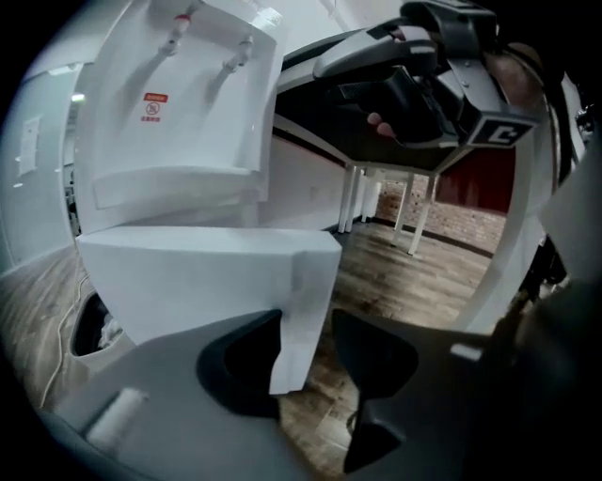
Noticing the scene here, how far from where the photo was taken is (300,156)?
699 mm

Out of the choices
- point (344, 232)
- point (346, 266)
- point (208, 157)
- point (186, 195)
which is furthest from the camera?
point (344, 232)

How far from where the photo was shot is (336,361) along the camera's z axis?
32.0 centimetres

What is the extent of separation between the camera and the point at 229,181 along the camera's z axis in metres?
0.178

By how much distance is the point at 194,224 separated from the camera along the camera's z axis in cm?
17.7

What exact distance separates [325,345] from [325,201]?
0.934m

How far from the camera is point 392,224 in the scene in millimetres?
2013

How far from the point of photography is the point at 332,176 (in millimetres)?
1032

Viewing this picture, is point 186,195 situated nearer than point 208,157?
Yes

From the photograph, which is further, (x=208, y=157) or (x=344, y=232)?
(x=344, y=232)

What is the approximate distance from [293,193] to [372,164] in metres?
0.817

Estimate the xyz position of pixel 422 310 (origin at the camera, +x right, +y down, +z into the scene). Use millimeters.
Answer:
(534, 320, 483)

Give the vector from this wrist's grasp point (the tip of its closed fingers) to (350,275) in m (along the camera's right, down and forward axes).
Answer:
(0.244, 0.144, 0.617)

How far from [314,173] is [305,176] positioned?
0.320ft

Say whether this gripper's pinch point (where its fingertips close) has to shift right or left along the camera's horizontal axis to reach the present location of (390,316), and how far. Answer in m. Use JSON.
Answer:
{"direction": "right", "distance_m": 0.338}

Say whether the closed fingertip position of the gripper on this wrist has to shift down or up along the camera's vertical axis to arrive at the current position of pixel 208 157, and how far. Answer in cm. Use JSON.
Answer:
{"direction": "up", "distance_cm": 18.0}

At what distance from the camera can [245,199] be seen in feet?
0.748

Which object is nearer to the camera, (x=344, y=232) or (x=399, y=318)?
(x=399, y=318)

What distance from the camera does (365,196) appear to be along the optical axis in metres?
1.926

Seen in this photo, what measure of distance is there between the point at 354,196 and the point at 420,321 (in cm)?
117.0

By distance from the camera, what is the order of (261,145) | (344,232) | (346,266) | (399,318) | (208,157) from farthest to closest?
(344,232)
(346,266)
(399,318)
(261,145)
(208,157)

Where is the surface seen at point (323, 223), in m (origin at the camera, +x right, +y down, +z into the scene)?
(0.159, -0.130, 1.131)

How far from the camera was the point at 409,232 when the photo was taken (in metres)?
1.795

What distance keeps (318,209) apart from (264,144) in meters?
0.814

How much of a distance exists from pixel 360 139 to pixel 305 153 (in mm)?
310

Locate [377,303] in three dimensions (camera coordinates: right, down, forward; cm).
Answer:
(31.7, 27.8, 53.5)

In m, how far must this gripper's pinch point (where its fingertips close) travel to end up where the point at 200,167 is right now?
0.190
